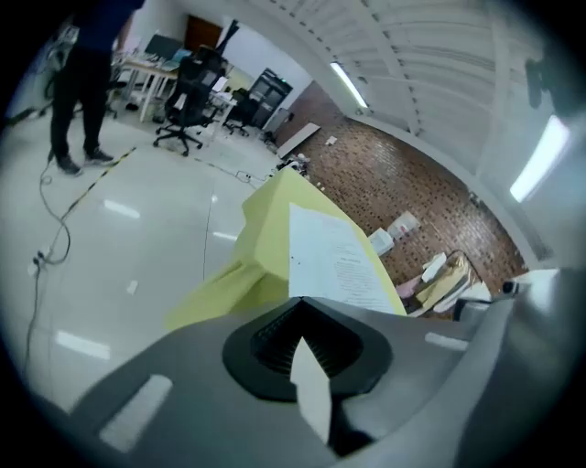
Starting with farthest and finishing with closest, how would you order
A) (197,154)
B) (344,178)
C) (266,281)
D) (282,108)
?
(282,108) > (344,178) > (197,154) > (266,281)

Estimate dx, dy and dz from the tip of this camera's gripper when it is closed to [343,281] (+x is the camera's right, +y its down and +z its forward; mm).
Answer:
(59, 19, 77)

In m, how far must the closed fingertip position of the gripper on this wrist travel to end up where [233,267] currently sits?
0.112

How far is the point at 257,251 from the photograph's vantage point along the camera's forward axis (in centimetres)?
15.9

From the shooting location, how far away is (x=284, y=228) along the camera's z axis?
0.220 meters

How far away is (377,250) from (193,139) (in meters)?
3.122

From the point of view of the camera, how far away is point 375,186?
2.507 m

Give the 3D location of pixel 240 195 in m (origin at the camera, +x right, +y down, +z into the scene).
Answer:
(-0.679, -0.431, 1.553)

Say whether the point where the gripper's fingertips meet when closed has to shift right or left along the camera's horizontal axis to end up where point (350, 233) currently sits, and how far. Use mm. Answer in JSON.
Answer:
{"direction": "right", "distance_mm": 125}

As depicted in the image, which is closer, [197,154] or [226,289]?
[226,289]

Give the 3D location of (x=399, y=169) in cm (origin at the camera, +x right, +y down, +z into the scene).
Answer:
(199.9, -120.6, 220.7)

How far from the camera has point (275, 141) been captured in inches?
227.96

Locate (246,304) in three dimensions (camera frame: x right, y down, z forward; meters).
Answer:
(-0.062, 0.091, 0.153)

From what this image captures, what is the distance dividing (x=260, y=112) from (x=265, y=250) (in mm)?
7676

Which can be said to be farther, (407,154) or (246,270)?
(407,154)

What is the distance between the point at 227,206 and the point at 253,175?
3.530 ft

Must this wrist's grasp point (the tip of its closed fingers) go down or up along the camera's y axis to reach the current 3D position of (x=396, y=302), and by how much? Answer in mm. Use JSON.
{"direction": "down", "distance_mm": 204}

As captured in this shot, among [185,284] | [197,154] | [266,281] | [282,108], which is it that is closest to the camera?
[266,281]

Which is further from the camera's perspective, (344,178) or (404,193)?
(344,178)

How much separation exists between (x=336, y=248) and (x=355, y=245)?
0.255 feet

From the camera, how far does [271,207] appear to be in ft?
0.817

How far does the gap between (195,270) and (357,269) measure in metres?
0.898

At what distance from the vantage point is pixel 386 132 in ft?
8.101

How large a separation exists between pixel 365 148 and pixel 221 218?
3419 millimetres

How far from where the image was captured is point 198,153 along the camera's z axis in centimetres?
146.1

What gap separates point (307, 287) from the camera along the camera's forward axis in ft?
0.499

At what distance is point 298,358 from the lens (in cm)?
74.2
